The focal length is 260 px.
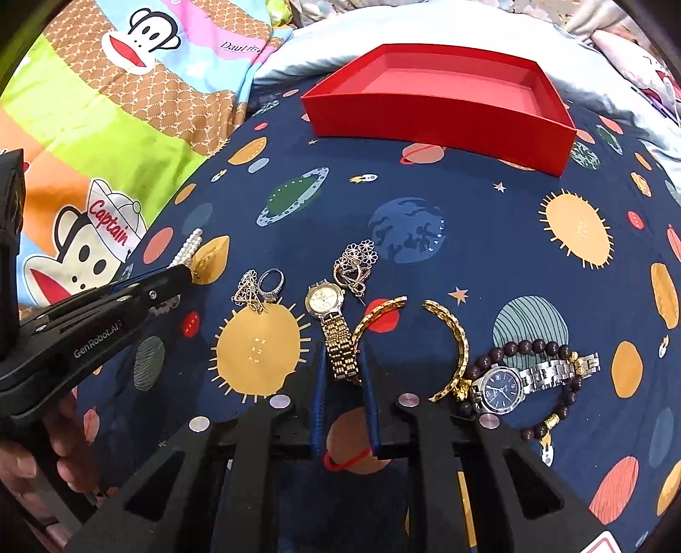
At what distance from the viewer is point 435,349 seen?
0.415 feet

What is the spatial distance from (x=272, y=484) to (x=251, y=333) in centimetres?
11.7

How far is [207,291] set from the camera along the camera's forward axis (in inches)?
7.23

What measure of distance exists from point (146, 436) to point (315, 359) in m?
0.168

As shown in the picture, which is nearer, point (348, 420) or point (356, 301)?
point (348, 420)

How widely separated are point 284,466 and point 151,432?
119 millimetres

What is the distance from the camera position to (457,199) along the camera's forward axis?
163 millimetres

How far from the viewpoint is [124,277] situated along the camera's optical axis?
0.770ft

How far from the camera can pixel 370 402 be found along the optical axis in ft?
0.267

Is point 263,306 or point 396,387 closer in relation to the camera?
point 396,387

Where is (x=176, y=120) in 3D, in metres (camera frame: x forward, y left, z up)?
(0.326, 0.290, 0.293)

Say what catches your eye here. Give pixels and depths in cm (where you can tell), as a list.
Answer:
- shallow red rectangular tray (438, 111): 15.7 cm
- gold link watch (334, 327): 14.2 cm
- gold open bangle (463, 345)
- navy planet-print bedspread (425, 200): 17.0 cm

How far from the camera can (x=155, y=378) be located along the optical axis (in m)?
0.158

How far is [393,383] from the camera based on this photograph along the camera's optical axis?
0.089m

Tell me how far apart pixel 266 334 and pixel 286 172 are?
0.501ft

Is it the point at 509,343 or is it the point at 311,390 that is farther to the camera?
the point at 509,343

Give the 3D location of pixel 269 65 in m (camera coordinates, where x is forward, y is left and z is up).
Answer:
(0.378, 0.148, 0.449)

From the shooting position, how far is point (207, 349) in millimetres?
160
